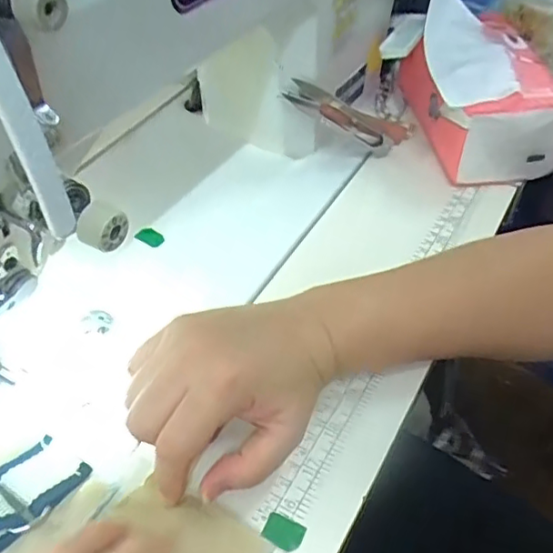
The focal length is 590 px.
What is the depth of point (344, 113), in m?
0.46
